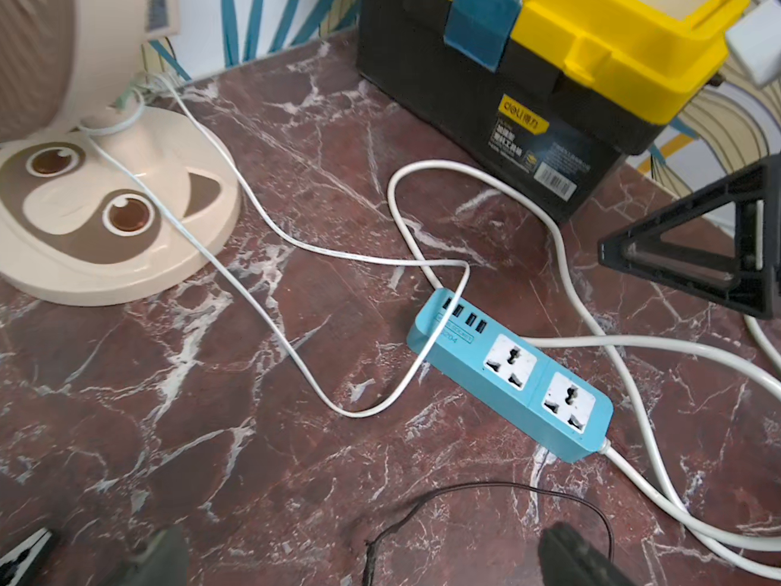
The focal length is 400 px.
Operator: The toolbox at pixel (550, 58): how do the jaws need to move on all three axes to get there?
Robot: 0.16 m right / 0.12 m up / 0.33 m forward
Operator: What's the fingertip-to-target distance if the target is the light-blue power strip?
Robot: 0.24 m
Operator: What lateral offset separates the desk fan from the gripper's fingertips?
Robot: 0.16 m left
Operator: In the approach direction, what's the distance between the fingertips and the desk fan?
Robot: 0.15 m
